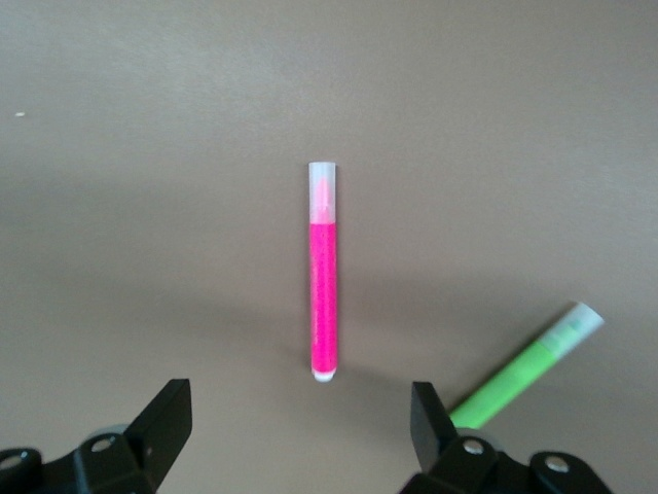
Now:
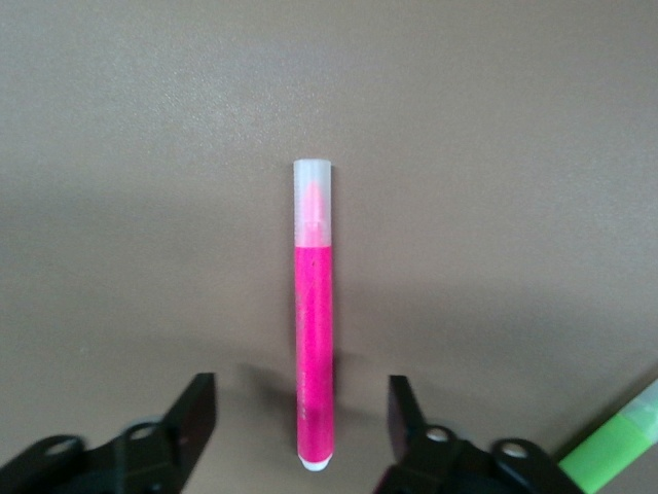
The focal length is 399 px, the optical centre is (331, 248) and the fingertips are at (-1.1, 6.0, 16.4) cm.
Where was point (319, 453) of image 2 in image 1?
[326, 367]
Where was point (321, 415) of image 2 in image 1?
[328, 342]
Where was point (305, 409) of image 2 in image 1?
[316, 338]
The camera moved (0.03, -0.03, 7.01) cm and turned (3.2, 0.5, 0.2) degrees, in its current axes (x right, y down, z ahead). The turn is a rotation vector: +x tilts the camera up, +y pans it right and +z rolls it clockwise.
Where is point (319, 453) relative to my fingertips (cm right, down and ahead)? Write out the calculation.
In image 1: (326, 367)
Lens distortion: small
Without the rotation = (326, 367) rotated by (-3.2, -0.5, -0.2) degrees = (323, 392)
Disparity in y = 392 - 453 = -61 px
Pixels from centre = 392 - 248 = 144 px
Depth = (focal length * move down - pixels from centre * move ahead) / disparity = (399 * (-0.03) - 144 * 7.01) / (-61) = (-11.97 - 1009.44) / (-61) = -1021.41 / (-61) = 16.7 cm
Right of the camera = (x - centre x) * depth / focal length = (319 - 331) * 16.7 / 399 = -0.5 cm
Down from the camera = (y - centre y) * depth / focal length = (453 - 248) * 16.7 / 399 = 8.6 cm
From the fingertips = (right, down, depth) - fingertips = (-0.5, 8.6, 16.7) - (-1.1, 6.0, 16.4) = (0.6, 2.6, 0.3) cm
Is that point where the fingertips would close? no
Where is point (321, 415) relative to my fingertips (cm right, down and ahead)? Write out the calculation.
In image 1: (328, 342)
Lens distortion: small
Without the rotation = (328, 342) rotated by (-3.2, -0.5, -0.2) degrees = (325, 366)
Disparity in y = 366 - 415 = -49 px
Pixels from centre = 366 - 248 = 118 px
Depth = (focal length * move down - pixels from centre * move ahead) / disparity = (399 * (-0.03) - 118 * 7.01) / (-49) = (-11.97 - 827.18) / (-49) = -839.15 / (-49) = 17.1 cm
Right of the camera = (x - centre x) * depth / focal length = (321 - 331) * 17.1 / 399 = -0.4 cm
Down from the camera = (y - centre y) * depth / focal length = (415 - 248) * 17.1 / 399 = 7.2 cm
From the fingertips = (right, down, depth) - fingertips = (-0.4, 7.2, 17.1) - (-1.1, 6.0, 16.4) = (0.7, 1.2, 0.7) cm
Is that point where the fingertips would close? maybe
